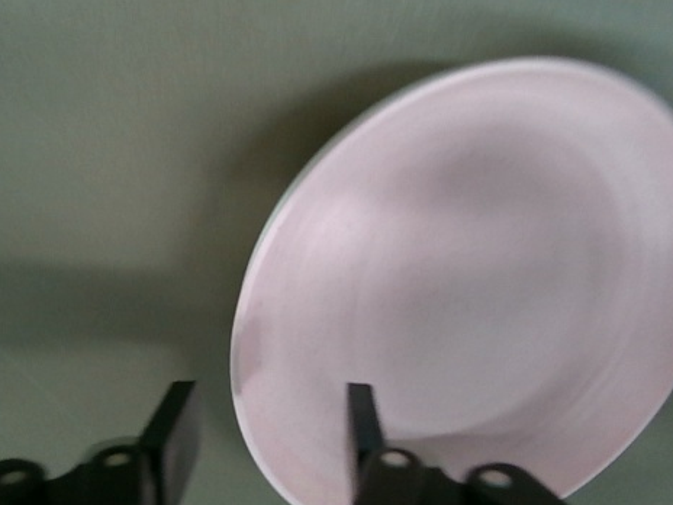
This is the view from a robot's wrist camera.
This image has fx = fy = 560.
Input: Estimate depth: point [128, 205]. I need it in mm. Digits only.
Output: 192
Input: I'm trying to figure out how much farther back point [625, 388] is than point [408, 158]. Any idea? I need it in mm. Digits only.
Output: 48
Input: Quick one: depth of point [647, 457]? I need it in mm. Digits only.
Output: 302
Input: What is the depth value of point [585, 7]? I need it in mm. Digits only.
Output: 209
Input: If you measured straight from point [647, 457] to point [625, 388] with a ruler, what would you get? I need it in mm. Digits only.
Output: 88
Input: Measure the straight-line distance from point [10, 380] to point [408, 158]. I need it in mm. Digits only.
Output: 166
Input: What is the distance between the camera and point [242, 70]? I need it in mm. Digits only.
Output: 186
